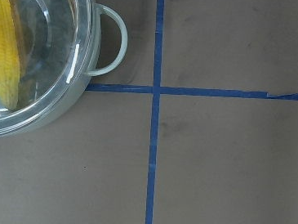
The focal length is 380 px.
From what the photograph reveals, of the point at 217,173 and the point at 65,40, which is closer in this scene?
the point at 65,40

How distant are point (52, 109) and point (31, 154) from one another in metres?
0.140

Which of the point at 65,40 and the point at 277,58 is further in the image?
the point at 277,58

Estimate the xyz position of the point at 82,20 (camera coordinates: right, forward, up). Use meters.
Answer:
(-0.066, 0.373, 0.089)

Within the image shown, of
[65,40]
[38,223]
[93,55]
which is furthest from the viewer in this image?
[38,223]

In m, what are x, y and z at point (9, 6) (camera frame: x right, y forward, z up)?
(-0.154, 0.415, 0.116)

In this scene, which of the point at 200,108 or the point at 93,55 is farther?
the point at 200,108

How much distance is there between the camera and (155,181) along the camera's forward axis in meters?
0.517

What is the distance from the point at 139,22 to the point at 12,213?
1.015 ft

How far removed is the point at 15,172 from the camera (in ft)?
1.637

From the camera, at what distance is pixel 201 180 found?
1.716 ft

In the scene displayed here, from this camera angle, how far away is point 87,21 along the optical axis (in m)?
0.371

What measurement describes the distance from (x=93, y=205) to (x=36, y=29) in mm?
243

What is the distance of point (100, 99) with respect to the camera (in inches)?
19.90

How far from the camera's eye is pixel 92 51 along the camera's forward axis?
39.3cm

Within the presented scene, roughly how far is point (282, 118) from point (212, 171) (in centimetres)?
12.1

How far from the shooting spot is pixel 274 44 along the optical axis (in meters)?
0.525

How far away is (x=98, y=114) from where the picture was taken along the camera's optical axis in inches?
19.92

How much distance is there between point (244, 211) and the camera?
531 millimetres

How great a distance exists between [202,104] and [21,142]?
0.250 m

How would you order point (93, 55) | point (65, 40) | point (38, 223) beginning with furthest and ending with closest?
point (38, 223) → point (65, 40) → point (93, 55)

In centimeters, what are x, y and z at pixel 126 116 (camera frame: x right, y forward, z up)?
(-3.0, 51.0, -0.6)

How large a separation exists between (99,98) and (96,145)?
0.211ft
